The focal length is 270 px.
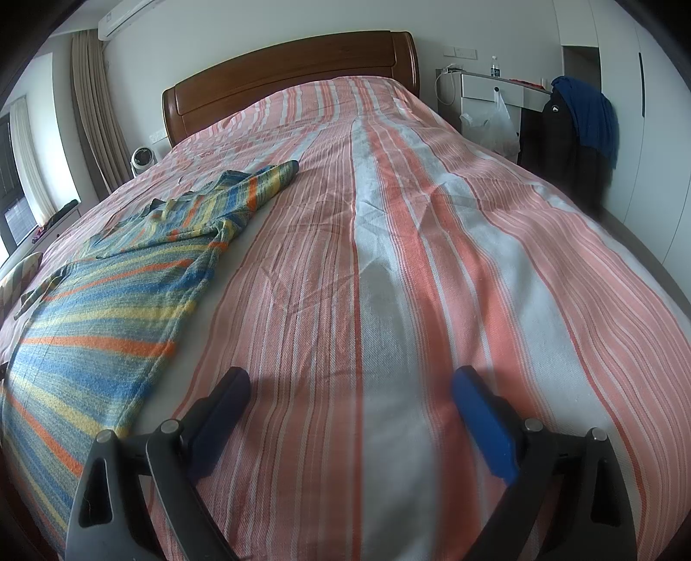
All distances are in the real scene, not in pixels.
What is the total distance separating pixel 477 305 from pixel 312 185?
211mm

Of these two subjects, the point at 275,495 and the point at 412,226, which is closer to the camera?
the point at 275,495

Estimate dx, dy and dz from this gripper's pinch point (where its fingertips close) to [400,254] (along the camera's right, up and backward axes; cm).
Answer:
(2.8, 6.0, -1.8)

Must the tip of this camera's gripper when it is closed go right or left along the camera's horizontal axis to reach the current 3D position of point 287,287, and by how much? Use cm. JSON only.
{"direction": "left", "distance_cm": 3.4}

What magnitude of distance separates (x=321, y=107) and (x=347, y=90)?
187 mm

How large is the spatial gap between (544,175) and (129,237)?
73.63 inches

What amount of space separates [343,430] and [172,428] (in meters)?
0.055

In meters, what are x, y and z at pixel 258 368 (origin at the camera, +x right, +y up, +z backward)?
(-0.037, -0.030, -0.104)

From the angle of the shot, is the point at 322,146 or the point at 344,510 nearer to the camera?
the point at 344,510

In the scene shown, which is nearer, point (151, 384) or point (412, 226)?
point (151, 384)

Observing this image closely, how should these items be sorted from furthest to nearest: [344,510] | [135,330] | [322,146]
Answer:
[322,146]
[135,330]
[344,510]

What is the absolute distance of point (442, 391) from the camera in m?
0.088

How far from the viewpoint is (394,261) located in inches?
5.64

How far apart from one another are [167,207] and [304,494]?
391 mm

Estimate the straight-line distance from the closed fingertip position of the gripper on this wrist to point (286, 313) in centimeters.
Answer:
4.2

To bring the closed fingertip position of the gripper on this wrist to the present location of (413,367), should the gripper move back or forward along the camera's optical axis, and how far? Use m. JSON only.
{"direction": "back", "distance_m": 0.033}

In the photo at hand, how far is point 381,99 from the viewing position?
40.88 inches

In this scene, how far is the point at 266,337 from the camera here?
11.6 cm

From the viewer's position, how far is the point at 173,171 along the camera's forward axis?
0.621 meters

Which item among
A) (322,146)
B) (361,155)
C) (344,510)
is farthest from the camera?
(322,146)

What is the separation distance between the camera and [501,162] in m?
0.269

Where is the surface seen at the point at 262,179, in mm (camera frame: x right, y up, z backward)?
(-100, 137, -279)

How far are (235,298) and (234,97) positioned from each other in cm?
181.0

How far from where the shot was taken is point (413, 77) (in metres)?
1.188

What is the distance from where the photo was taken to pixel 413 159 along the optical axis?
265 millimetres

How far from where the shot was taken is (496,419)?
6.3 centimetres

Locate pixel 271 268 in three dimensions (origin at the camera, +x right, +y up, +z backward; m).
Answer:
(-0.047, 0.017, -0.156)
